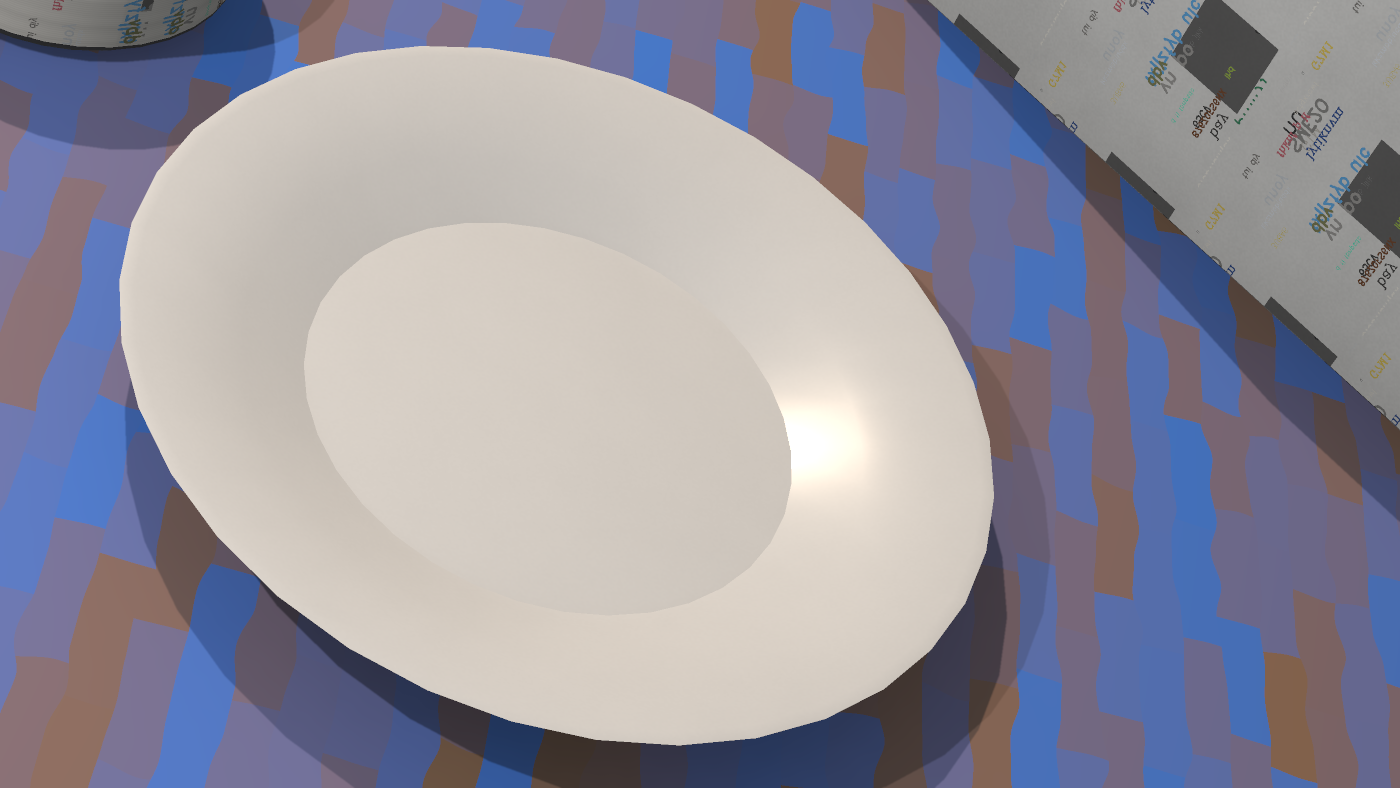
Measured from the camera, is the spot at (26, 706) farther than the plate @ (556, 395)? (Y/N)
N
distance from camera to the spot at (621, 188) (mm)?
664 mm
Tell me the distance from the viewpoint to the spot at (261, 15). Measure in mm.
676 mm
What's the depth to the spot at (405, 470) (mm)?
593 mm
What is the range offset of the spot at (962, 201) behind the spot at (465, 364) (mm)?
101 mm
How far back from the lens is the spot at (402, 246) (mm)?
636 mm
